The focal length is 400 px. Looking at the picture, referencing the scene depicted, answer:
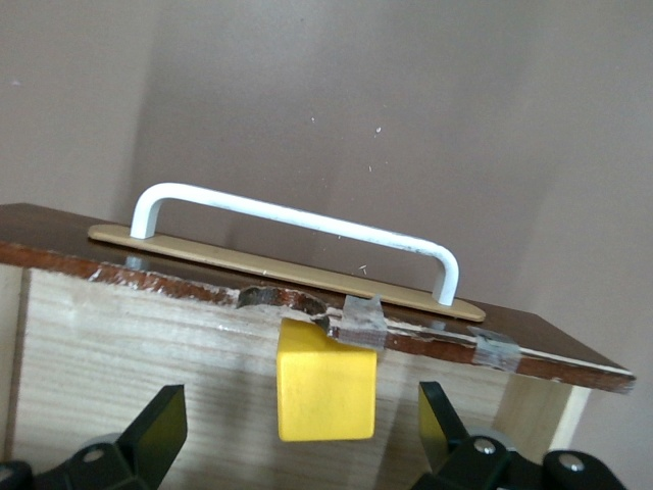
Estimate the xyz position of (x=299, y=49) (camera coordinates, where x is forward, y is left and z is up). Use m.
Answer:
(0.312, 0.024, 0.157)

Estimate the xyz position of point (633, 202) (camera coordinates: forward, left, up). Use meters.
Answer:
(0.352, -0.274, 0.040)

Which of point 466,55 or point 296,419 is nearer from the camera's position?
point 296,419

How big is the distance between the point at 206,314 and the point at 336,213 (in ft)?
0.50

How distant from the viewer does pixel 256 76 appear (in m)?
0.32

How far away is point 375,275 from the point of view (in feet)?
1.17

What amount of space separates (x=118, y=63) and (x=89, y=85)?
30 mm

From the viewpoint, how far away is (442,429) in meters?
0.12

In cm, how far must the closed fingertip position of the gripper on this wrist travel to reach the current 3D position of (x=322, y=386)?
2.8

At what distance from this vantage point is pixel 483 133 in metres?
0.33

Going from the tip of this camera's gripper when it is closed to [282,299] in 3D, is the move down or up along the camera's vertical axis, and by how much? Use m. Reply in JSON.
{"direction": "up", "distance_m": 0.036}

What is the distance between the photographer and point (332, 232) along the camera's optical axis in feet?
0.64

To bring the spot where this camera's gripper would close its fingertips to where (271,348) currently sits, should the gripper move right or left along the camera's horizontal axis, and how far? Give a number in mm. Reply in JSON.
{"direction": "left", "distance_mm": 24}

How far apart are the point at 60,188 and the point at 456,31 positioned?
351mm

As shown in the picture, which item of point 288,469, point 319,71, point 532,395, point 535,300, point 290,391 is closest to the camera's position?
point 290,391

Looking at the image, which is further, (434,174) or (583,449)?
(583,449)

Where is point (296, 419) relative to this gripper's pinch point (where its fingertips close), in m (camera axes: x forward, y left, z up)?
(0.030, 0.005, -0.025)

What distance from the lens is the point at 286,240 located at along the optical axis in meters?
0.35

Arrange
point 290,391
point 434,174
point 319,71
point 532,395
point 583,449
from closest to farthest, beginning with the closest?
point 290,391
point 532,395
point 319,71
point 434,174
point 583,449

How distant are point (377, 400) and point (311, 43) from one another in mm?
269

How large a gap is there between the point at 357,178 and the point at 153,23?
0.657 ft

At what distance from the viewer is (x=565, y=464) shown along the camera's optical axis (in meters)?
0.10

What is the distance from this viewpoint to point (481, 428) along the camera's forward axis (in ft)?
0.83

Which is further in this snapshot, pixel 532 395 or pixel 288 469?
pixel 288 469

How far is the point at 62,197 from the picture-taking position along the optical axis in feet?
1.09

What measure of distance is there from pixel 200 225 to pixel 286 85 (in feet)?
0.45

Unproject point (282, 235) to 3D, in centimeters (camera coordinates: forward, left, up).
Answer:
(34.5, 4.1, 1.0)
